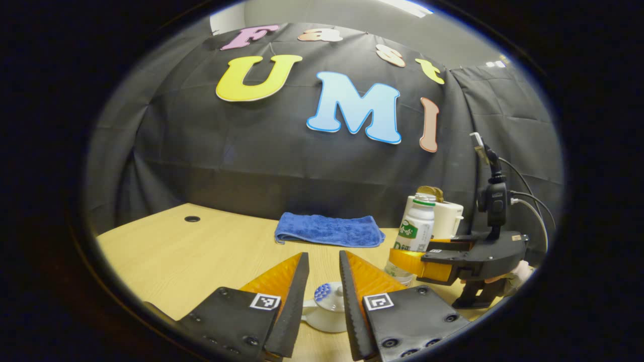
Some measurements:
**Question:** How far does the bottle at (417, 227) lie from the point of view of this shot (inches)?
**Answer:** 7.9 inches

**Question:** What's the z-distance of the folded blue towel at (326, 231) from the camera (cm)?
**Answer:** 47.3 centimetres

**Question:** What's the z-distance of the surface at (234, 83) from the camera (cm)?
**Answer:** 44.9 centimetres

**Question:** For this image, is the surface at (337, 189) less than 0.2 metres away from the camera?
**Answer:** No

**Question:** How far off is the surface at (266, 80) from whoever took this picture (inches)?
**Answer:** 18.8 inches

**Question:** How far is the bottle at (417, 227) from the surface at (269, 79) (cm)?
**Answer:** 70.5 centimetres

